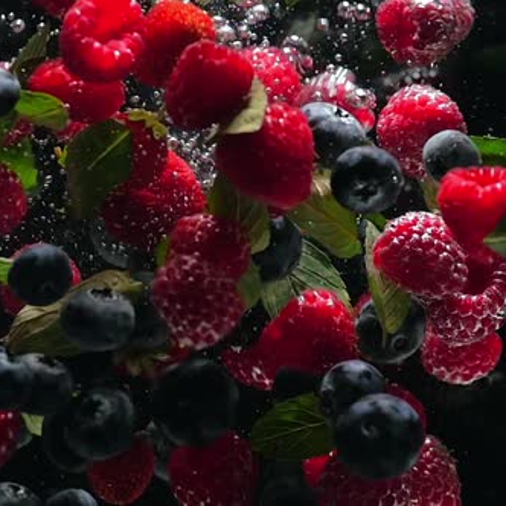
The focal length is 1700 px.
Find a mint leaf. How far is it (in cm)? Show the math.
Pixel: (96, 165)
Edges: (76, 217), (115, 121)
Size in pixels = √((115 - 76)² + (217 - 121)²) = 104 px
Real size ≈ 2.1 cm
Distance = focal length · real size / size in pixels = 1700 · 2.1 / 104 = 34.3 cm
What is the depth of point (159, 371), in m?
0.35
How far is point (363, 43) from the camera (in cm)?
43.2
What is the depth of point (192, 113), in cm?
33.4
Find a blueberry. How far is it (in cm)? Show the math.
Pixel: (194, 401)
Edges: (162, 430), (227, 374)
Size in pixels = √((227 - 162)² + (430 - 374)²) = 86 px
Real size ≈ 1.7 cm
Distance = focal length · real size / size in pixels = 1700 · 1.7 / 86 = 33.6 cm
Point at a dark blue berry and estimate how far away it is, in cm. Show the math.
Pixel: (380, 436)
Edges: (337, 448), (421, 424)
Size in pixels = √((421 - 337)² + (448 - 424)²) = 87 px
Real size ≈ 1.7 cm
Distance = focal length · real size / size in pixels = 1700 · 1.7 / 87 = 33.2 cm
